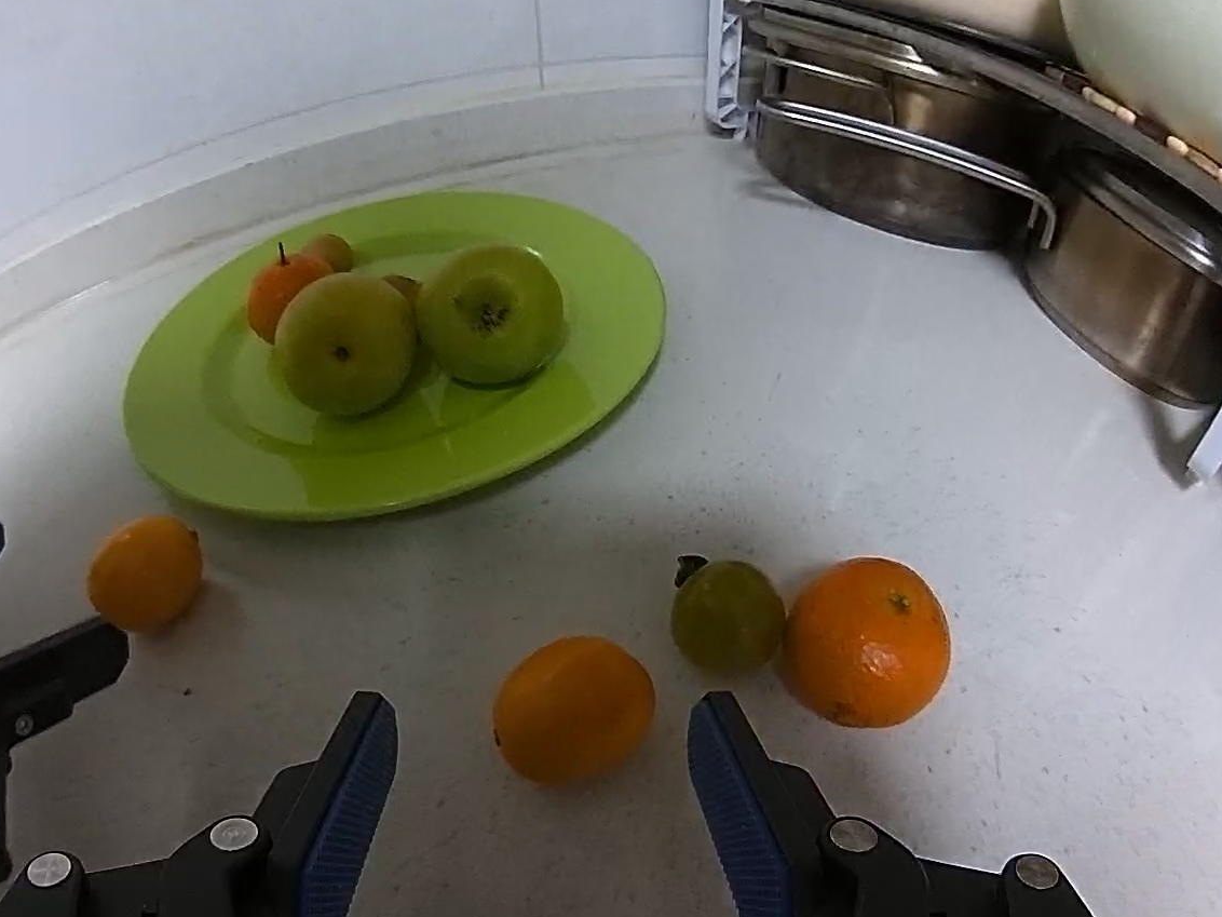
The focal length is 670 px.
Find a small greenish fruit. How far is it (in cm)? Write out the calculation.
Pixel: (492, 301)
Edge pixels: (417, 315), (562, 315)
Apparent span = 562 - 417 = 145 px
Physical span ≈ 4.8 cm
Depth = focal length · physical span / apparent span = 670 · 4.8 / 145 = 22.2 cm
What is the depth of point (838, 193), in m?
0.323
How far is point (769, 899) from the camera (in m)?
0.068
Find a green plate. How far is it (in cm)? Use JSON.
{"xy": [217, 429], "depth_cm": 21.9}
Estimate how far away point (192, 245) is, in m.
0.357
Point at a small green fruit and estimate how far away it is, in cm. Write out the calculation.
Pixel: (727, 614)
Edge pixels: (671, 611), (784, 624)
Apparent span = √((784 - 671)² + (624 - 611)²) = 114 px
Physical span ≈ 2.7 cm
Depth = focal length · physical span / apparent span = 670 · 2.7 / 114 = 15.9 cm
